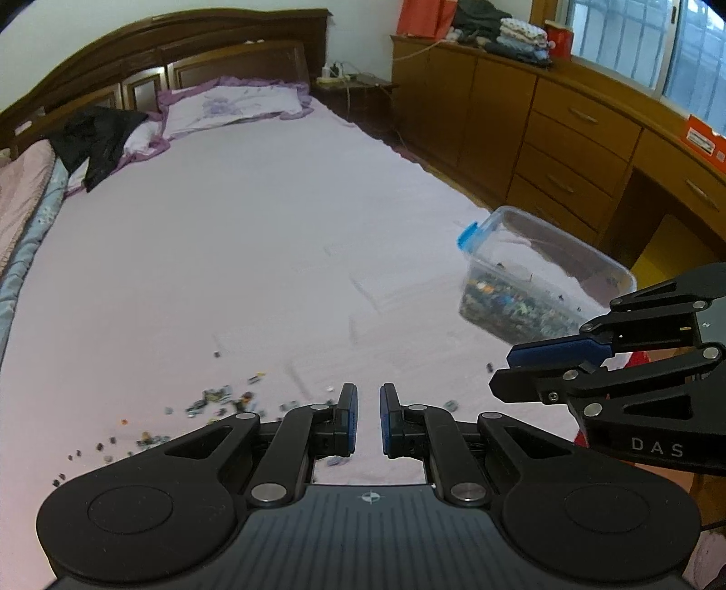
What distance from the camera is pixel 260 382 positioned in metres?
0.44

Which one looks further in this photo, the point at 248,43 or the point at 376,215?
the point at 248,43

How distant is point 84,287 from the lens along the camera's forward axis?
560 mm

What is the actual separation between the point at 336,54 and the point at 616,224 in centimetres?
179.2

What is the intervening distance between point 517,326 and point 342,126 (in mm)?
1077

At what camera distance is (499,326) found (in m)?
0.50

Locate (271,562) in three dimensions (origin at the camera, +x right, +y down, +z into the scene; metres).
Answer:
(-0.016, 0.041, 0.042)

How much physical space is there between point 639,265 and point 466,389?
1406 millimetres

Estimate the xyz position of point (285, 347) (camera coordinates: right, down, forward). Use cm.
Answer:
(-12.5, 5.4, 47.9)

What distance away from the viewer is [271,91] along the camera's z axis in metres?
1.37

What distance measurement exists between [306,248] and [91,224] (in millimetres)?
734

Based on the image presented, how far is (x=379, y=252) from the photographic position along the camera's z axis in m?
0.64

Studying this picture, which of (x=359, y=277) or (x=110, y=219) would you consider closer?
(x=359, y=277)

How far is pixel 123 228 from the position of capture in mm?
705

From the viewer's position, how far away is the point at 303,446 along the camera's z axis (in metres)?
0.08

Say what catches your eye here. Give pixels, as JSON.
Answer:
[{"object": "barred window", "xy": [635, 41]}]

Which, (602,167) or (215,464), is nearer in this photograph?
(215,464)

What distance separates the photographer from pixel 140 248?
0.64 metres
